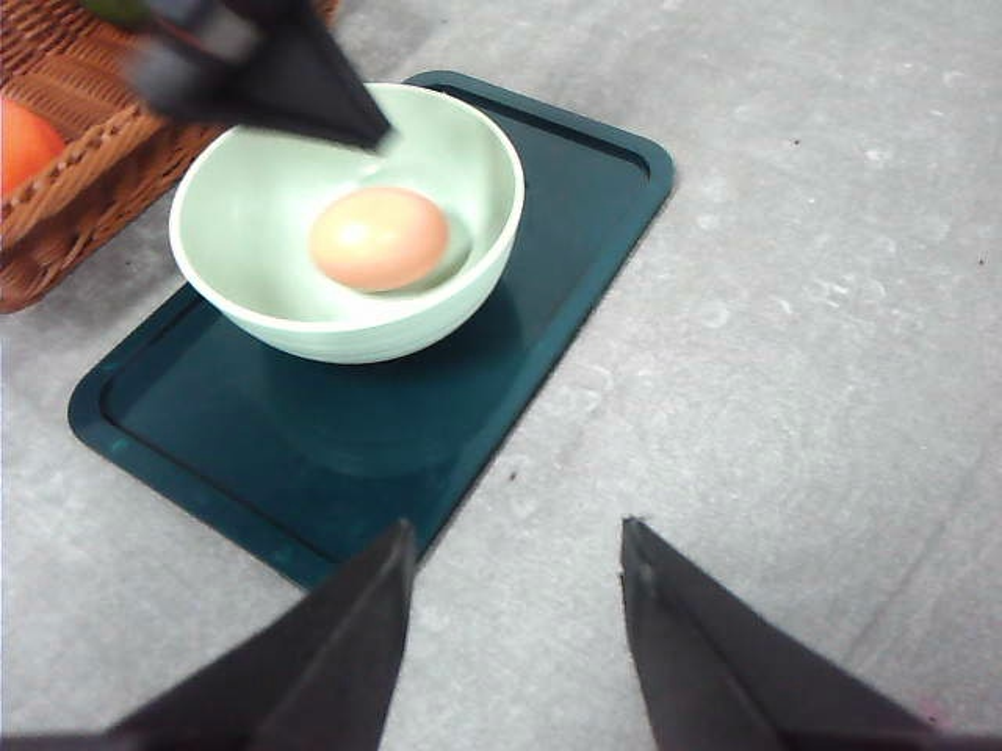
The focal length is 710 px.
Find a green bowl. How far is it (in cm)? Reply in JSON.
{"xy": [248, 202], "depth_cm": 29.0}
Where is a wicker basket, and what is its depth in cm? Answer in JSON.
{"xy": [122, 155], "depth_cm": 29.6}
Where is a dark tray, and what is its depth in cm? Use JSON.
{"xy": [298, 454], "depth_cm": 27.6}
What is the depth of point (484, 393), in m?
0.289
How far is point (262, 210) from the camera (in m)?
0.296
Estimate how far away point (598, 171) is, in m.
0.357
